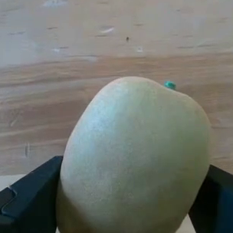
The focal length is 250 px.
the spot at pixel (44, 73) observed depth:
4 in.
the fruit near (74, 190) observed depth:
3 in.
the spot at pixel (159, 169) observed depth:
3 in.
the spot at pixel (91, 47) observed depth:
4 in.
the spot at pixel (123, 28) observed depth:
4 in.
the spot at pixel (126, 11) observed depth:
4 in.
